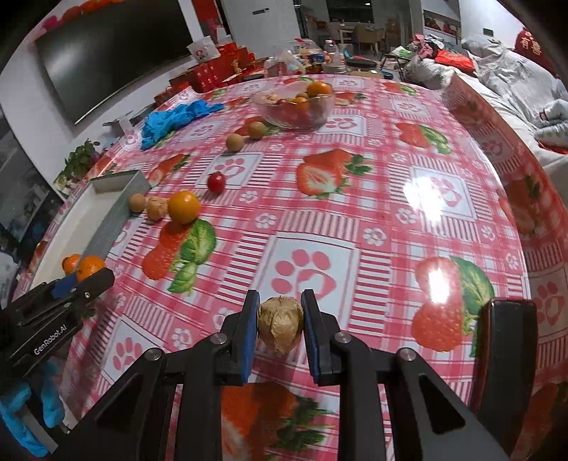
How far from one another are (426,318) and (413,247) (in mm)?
59

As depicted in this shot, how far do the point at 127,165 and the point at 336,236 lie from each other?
459 mm

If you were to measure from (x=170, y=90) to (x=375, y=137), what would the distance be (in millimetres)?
1937

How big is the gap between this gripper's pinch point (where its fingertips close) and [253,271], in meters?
0.049

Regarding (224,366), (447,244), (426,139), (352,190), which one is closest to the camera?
(224,366)

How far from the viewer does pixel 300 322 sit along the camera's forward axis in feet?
0.332

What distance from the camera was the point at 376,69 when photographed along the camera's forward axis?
1.685ft

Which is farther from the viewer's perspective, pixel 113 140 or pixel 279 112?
pixel 113 140

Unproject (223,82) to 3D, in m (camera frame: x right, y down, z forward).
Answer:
(-0.577, -1.676, 1.778)

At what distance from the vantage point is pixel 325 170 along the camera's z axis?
0.223m

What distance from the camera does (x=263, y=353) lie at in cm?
13.3

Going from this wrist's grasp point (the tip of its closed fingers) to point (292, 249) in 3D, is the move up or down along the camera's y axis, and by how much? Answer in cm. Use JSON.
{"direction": "up", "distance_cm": 3.1}

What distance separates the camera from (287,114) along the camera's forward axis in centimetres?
26.5

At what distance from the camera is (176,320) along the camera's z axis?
0.159 m

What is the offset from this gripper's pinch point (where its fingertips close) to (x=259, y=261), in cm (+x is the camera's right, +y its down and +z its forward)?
(-1.6, -2.1, 4.7)

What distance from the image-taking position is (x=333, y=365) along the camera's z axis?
0.210 ft

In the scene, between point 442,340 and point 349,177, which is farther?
point 349,177

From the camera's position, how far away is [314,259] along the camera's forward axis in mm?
167

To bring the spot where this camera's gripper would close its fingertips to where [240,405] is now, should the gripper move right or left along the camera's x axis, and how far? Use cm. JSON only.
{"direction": "left", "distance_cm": 2.6}

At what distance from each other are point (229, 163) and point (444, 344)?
300mm

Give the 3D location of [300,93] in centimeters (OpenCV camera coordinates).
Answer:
(3.7, -25.6, 30.9)

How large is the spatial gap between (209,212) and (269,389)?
0.177 meters

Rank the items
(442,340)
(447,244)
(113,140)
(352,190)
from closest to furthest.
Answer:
1. (442,340)
2. (447,244)
3. (352,190)
4. (113,140)

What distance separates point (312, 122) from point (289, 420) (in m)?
0.331

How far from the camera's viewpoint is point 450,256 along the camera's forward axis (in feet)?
0.464

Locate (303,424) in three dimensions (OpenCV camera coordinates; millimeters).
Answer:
(16, 114, 101)

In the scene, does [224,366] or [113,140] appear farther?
[113,140]
